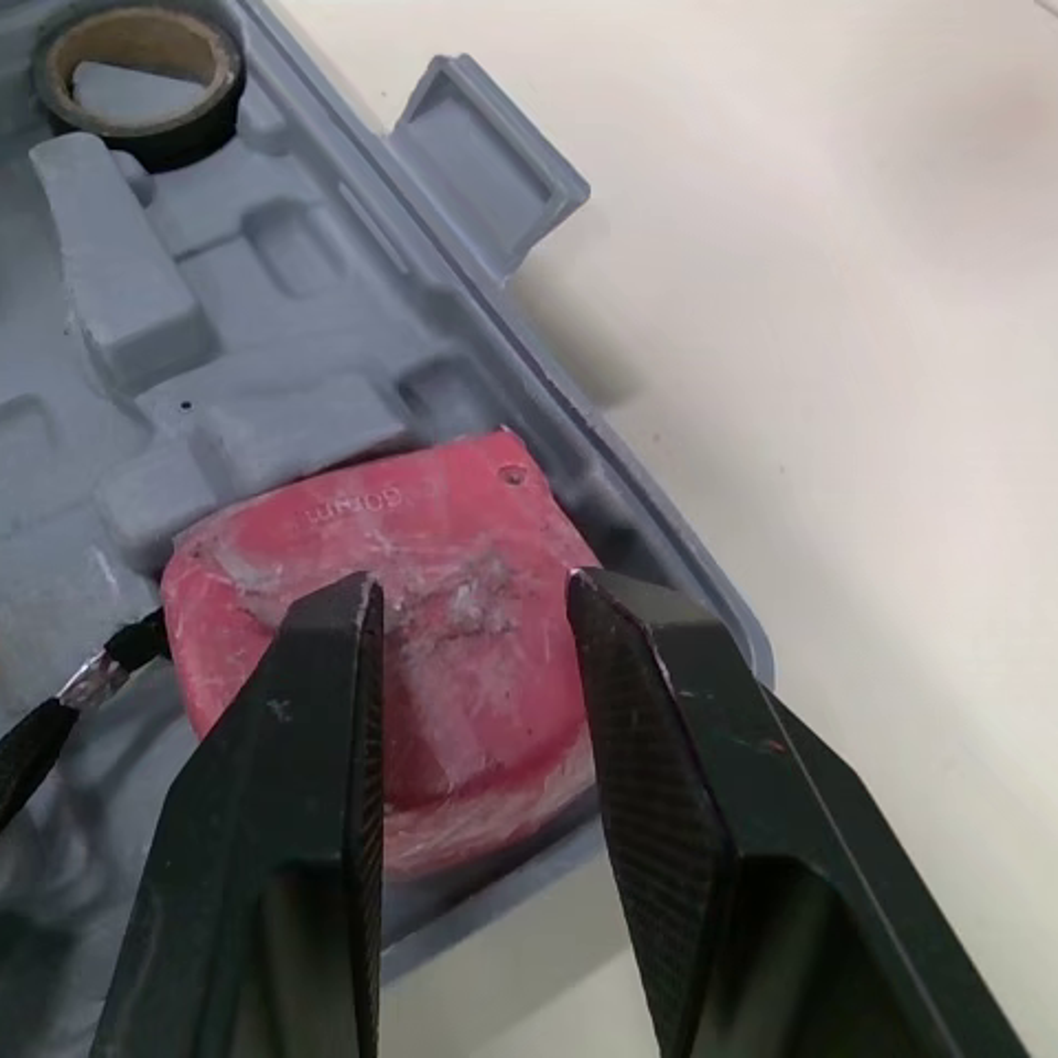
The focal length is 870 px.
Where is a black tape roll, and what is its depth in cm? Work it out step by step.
Location: (150, 38)
Endpoints: (44, 37), (236, 120)
Size in the image = √((236 − 44)² + (120 − 37)²) = 209 px
Actual size ≈ 4.5 cm
Distance from the camera = focal length × actual size ÷ size in the image = 870 × 4.5 ÷ 209 = 18.7 cm
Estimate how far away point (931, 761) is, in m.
0.127
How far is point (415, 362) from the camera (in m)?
0.144
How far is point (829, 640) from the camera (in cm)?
13.4
